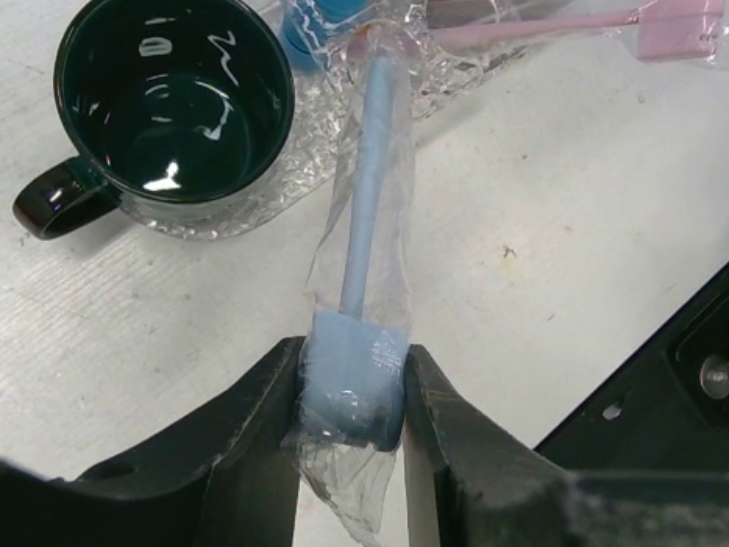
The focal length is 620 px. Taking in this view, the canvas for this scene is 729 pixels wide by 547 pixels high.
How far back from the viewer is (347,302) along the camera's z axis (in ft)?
0.46

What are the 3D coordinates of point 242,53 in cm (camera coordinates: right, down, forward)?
(-5.3, -9.5, 26.9)

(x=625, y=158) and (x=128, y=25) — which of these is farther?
(x=625, y=158)

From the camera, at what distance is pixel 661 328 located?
1.334 ft

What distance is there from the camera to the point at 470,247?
1.200 ft

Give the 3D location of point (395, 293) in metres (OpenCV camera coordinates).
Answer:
(0.008, 0.005, 0.150)

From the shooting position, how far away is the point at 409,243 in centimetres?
35.4

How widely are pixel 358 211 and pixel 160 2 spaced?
0.468 ft

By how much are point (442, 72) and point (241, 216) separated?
0.13 metres

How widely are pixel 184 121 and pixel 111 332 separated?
0.365 feet

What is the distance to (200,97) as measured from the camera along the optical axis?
31.0cm

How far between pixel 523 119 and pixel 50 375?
0.30 metres

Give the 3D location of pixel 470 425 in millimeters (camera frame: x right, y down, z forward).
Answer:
(16, 23, 91)

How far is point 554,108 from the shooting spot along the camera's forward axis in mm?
389

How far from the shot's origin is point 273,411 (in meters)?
0.10

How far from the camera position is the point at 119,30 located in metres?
0.25

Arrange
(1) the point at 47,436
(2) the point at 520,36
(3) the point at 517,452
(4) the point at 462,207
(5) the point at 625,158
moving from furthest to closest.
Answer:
1. (5) the point at 625,158
2. (4) the point at 462,207
3. (1) the point at 47,436
4. (2) the point at 520,36
5. (3) the point at 517,452

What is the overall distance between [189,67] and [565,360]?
0.27 meters

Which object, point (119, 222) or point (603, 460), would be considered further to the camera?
point (603, 460)

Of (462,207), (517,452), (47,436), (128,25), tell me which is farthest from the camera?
(462,207)

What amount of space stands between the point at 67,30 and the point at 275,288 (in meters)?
0.15

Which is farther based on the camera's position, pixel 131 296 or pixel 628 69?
pixel 628 69

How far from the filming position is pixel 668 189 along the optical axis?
0.41 metres
